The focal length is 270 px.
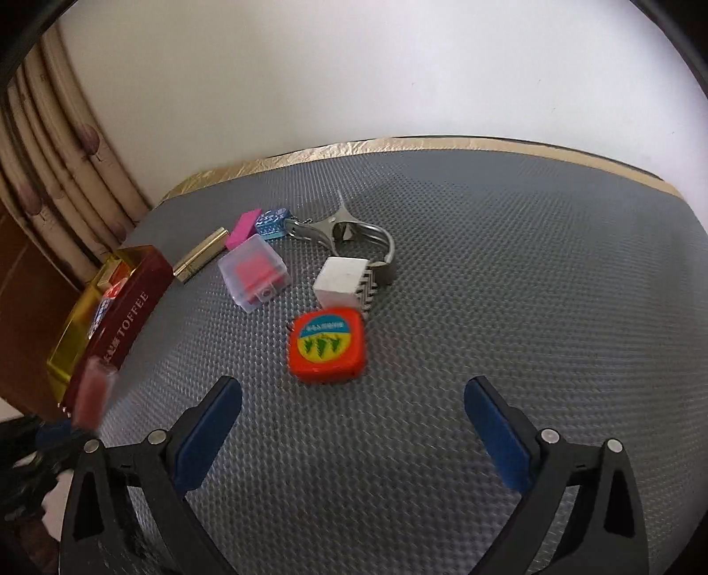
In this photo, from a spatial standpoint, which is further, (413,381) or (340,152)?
(340,152)

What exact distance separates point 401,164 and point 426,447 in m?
0.333

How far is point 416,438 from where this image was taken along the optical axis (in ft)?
0.470

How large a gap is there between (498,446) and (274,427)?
146 millimetres

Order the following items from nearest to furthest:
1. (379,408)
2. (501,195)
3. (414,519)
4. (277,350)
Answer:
(414,519), (379,408), (277,350), (501,195)

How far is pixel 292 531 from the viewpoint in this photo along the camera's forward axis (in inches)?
4.86

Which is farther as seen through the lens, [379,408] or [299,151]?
[299,151]

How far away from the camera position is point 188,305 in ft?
0.886

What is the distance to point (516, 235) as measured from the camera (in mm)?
211

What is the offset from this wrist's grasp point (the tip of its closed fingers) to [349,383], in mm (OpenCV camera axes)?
(-4, 16, 44)

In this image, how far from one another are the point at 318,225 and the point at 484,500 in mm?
252

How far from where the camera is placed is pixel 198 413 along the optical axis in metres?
0.079

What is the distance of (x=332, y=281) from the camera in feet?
0.614

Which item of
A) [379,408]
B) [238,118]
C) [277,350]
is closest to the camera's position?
[379,408]

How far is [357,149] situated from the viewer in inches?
15.63

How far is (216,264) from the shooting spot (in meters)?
0.297

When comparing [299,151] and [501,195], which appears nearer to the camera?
[501,195]

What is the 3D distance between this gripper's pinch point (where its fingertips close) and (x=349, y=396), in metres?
0.046

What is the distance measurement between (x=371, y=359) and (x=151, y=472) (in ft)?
0.482

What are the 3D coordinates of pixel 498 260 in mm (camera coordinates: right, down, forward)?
(118, -34, 200)

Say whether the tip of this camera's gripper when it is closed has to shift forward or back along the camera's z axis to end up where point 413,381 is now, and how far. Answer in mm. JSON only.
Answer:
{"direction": "forward", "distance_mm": 34}

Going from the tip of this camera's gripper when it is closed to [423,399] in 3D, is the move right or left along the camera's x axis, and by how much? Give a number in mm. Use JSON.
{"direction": "right", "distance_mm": 41}

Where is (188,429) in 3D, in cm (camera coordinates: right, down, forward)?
(-5.4, 4.1, 7.0)

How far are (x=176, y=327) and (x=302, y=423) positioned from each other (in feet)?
0.626

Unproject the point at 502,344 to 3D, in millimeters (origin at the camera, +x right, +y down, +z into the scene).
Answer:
(98, 28, 160)

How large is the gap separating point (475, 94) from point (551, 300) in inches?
13.55

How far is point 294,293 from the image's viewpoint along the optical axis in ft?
0.762
